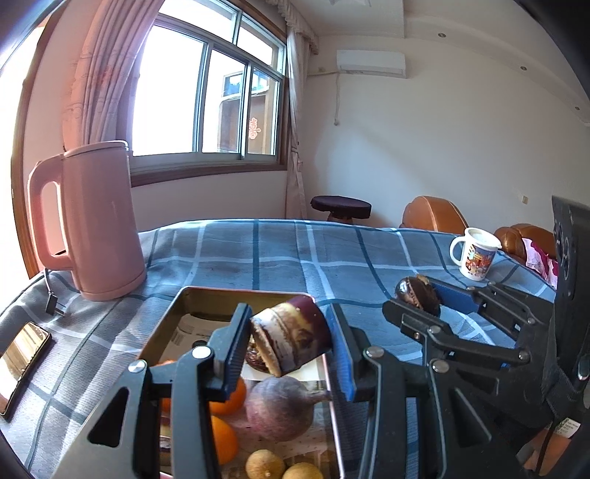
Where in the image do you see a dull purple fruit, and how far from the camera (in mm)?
[280, 409], 114 mm

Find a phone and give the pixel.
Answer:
(22, 361)

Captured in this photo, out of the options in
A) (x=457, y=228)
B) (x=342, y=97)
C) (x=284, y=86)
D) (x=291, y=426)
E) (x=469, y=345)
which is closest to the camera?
(x=469, y=345)

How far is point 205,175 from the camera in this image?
1.341 meters

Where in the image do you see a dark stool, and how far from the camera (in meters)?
(341, 208), 2.052 meters

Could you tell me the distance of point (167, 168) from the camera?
3.533 feet

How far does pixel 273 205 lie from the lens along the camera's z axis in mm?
2282

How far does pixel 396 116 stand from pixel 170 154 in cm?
224.9

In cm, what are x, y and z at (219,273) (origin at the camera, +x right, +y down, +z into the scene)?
(-11.1, 3.4, 35.2)

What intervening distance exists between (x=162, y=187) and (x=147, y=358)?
1.165 m

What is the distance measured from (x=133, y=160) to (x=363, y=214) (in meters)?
1.913

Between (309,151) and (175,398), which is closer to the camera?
(175,398)

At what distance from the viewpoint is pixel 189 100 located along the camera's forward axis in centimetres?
112.0

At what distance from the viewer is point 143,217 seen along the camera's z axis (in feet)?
3.242

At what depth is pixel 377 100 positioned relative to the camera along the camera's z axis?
1953 millimetres

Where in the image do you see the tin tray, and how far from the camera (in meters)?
[192, 295], 0.239 meters

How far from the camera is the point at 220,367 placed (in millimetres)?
72

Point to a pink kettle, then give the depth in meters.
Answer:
(96, 221), 0.231 meters

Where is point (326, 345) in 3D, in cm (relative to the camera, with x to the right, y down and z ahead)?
(1.8, 4.4, 9.9)

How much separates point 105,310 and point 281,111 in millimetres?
2412

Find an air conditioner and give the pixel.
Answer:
[371,63]

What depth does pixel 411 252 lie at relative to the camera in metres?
0.438

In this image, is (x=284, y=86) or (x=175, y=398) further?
(x=284, y=86)
